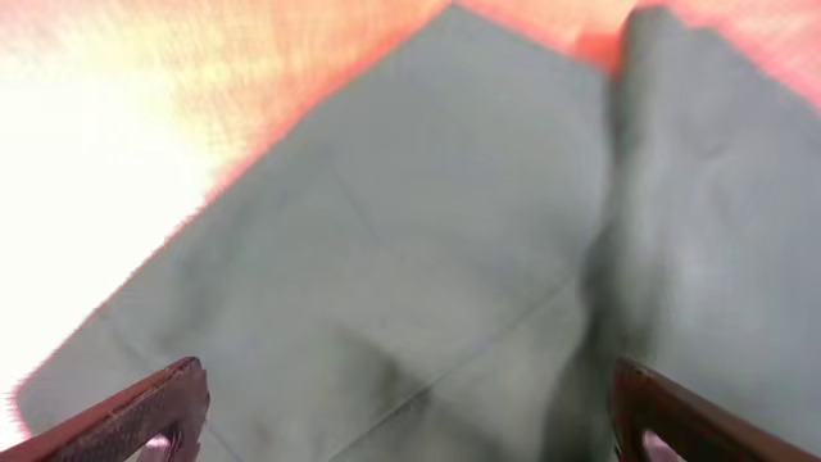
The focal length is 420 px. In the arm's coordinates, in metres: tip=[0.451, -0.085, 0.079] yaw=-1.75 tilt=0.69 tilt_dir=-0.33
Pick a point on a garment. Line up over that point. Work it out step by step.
Garment: pixel (511, 218)
Spot straight below the gripper: (383, 352)
Offset right in the image ≈ 0.062 m
Offset up in the image ≈ 0.064 m
Image right, in the arm's axes = (cos(yaw), sin(yaw)) = (cos(-1.75), sin(-1.75)) = (-0.178, -0.984)
Image up, in the arm's axes = (-sin(yaw), cos(yaw)) = (0.984, -0.178)
Move = offset right * image right + offset up * image up = 0.062 * (-0.178, -0.984) + 0.064 * (0.984, -0.178) = (0.052, -0.072) m
Goal = tip + move = (0.451, -0.085) + (0.052, -0.072) = (0.503, -0.157) m
Distance to move = sqrt(0.052^2 + (-0.072)^2) = 0.089 m
Lined up to begin with (within 0.02 m)? 0.089 >= 0.02, so no
